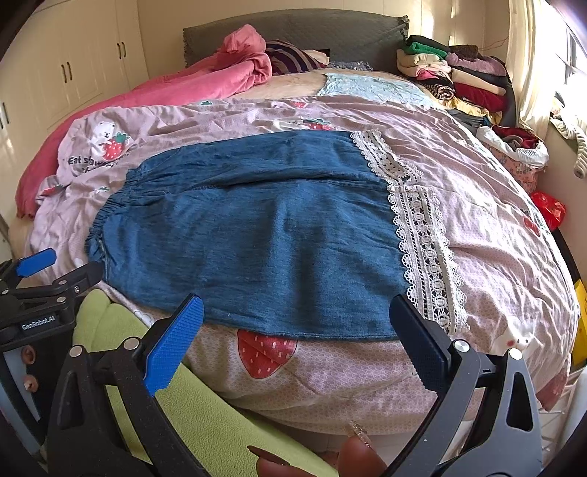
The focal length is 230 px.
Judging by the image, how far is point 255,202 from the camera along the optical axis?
27.9 centimetres

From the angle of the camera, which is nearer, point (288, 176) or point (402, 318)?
point (402, 318)

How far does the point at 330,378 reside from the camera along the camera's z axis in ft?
0.551

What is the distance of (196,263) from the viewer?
0.765 ft

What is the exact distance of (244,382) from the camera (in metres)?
0.184

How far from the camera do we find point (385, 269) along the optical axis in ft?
0.691

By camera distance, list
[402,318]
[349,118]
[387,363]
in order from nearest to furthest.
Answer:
[402,318] → [387,363] → [349,118]

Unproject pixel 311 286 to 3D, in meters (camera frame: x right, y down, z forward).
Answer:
(0.017, 0.044, 0.206)

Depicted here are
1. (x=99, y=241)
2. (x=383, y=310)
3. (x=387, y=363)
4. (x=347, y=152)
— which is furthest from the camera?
(x=347, y=152)

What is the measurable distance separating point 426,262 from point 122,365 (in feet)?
0.835

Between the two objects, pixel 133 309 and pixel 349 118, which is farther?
pixel 349 118

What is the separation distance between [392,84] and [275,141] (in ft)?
3.560

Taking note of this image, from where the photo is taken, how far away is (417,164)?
34.0 centimetres

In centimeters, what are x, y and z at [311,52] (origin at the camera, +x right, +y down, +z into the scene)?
(14.5, -150.0, 138.5)

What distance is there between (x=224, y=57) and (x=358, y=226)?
1.317 meters

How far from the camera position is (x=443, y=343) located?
63mm

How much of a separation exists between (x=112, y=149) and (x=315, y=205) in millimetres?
598

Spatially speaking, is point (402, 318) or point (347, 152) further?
point (347, 152)

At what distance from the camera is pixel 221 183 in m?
0.311

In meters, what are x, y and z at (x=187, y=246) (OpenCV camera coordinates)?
(-0.124, 0.010, 0.246)

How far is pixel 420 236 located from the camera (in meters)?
0.234

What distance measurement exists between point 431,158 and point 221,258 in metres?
0.396

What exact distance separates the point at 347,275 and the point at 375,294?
0.107ft
